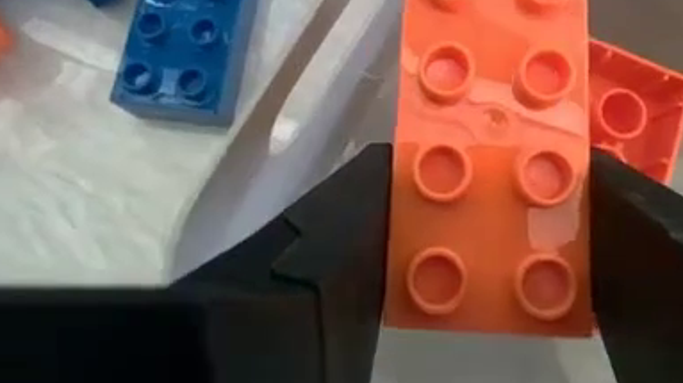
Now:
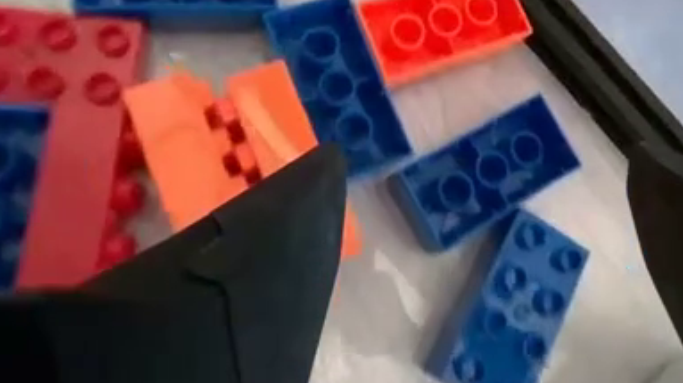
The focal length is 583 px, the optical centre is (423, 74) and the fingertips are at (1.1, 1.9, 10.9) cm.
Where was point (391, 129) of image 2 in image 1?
out of view
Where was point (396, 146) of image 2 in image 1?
out of view
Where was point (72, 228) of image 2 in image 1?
out of view
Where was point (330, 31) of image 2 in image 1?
out of view
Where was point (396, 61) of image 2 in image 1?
out of view
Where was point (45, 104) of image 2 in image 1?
out of view
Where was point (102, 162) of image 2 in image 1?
out of view
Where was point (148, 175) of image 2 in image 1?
out of view
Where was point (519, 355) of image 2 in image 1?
[187, 41]
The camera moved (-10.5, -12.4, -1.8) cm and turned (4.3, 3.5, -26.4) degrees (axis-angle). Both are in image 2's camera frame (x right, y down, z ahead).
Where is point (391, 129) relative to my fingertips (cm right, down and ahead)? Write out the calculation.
Match in image 1: out of view, so can't triangulate
Estimated depth ~ 20.4 cm
Right of the camera = (x - centre x) * depth / focal length = (391 - 423) * 20.4 / 583 = -1.1 cm
Down from the camera = (y - centre y) * depth / focal length = (129 - 74) * 20.4 / 583 = 1.9 cm
Offset = (right, down, depth) - fingertips = (-1.1, 1.9, 20.4) - (1.1, 1.9, 10.9) = (-2.2, 0.0, 9.5) cm
Between the fingers? no
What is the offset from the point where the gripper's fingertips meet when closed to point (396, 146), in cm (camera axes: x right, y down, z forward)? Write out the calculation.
Match in image 1: out of view, so can't triangulate
Estimated depth ~ 20.4 cm
Right of the camera = (x - centre x) * depth / focal length = (396 - 423) * 20.4 / 583 = -0.9 cm
Down from the camera = (y - centre y) * depth / focal length = (146 - 74) * 20.4 / 583 = 2.5 cm
Offset = (right, down, depth) - fingertips = (-0.9, 2.5, 20.4) - (1.1, 1.9, 10.9) = (-2.0, 0.6, 9.5) cm
Between the fingers? no
